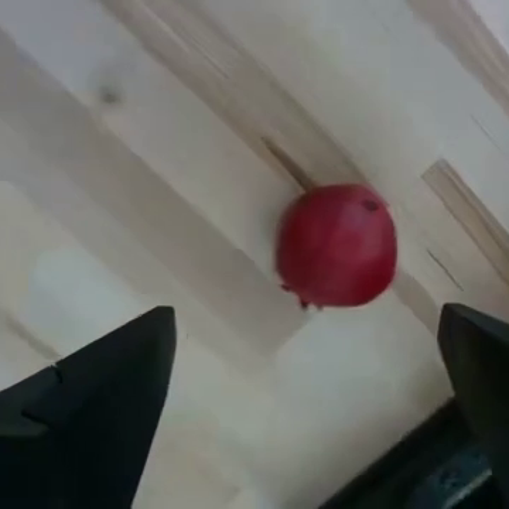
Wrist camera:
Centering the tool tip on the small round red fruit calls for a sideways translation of 0.5 inches right.
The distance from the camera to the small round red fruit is 6.5 inches.
